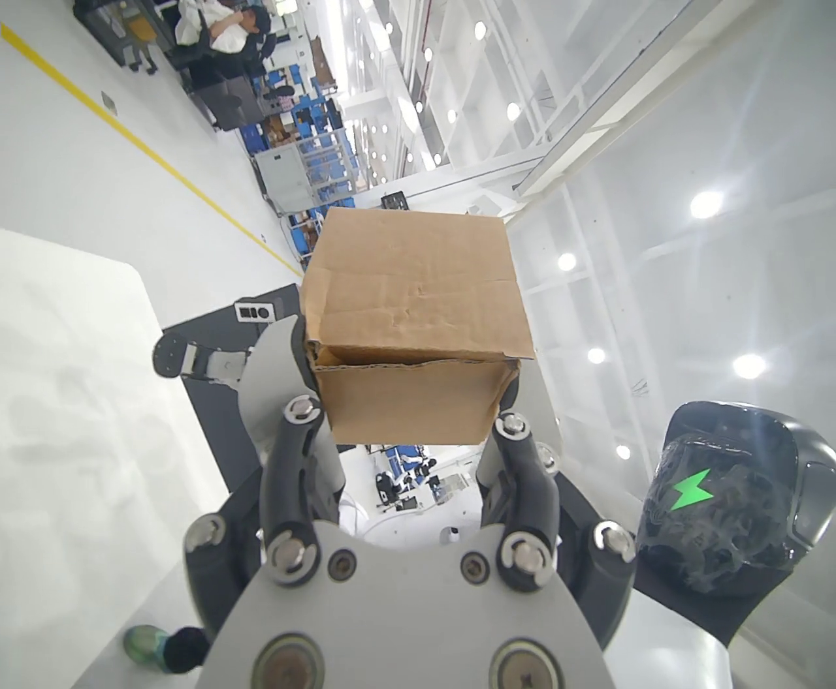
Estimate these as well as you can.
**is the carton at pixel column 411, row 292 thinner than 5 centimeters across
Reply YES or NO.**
NO

